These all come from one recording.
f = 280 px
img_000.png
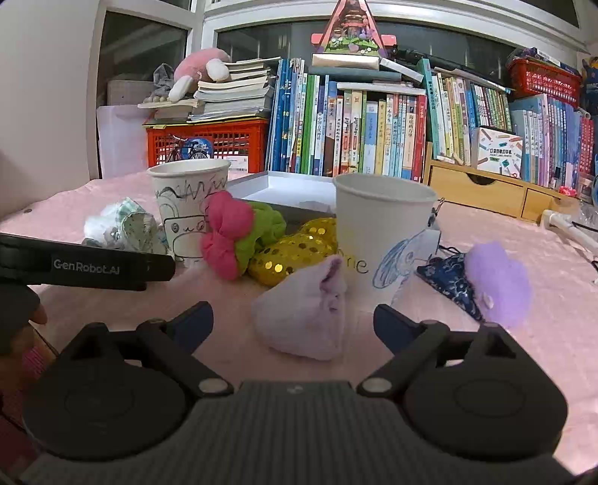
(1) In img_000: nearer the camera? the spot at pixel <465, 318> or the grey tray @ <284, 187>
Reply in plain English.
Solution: The nearer to the camera, of the spot at pixel <465, 318> and the grey tray @ <284, 187>, is the spot at pixel <465, 318>.
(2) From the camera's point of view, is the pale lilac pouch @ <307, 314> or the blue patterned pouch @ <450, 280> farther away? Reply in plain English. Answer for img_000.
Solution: From the camera's viewpoint, the farther of the blue patterned pouch @ <450, 280> and the pale lilac pouch @ <307, 314> is the blue patterned pouch.
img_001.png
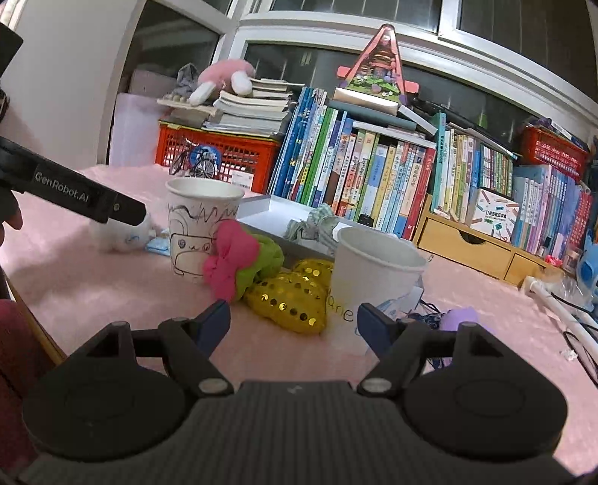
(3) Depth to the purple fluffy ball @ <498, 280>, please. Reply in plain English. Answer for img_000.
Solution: From where the picture was taken, the purple fluffy ball @ <498, 280> is about 0.163 m away.
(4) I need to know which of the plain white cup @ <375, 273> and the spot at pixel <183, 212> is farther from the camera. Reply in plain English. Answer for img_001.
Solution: Of the two, the plain white cup @ <375, 273> and the spot at pixel <183, 212>, the farther is the spot at pixel <183, 212>.
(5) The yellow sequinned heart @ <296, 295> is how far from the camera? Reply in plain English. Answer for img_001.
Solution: The photo places the yellow sequinned heart @ <296, 295> at a depth of 0.222 m.
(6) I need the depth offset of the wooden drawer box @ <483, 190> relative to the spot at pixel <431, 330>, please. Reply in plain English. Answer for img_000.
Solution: How much farther the wooden drawer box @ <483, 190> is than the spot at pixel <431, 330> from the camera: 0.416 m.
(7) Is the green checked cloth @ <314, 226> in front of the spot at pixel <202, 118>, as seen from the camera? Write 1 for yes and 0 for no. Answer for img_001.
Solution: 1
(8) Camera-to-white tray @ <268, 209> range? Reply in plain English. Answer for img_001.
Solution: The estimated depth of the white tray @ <268, 209> from the camera is 0.555 m.
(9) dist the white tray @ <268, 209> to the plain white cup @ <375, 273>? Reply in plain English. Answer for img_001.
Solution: Taking depth into account, the white tray @ <268, 209> and the plain white cup @ <375, 273> are 0.399 m apart.
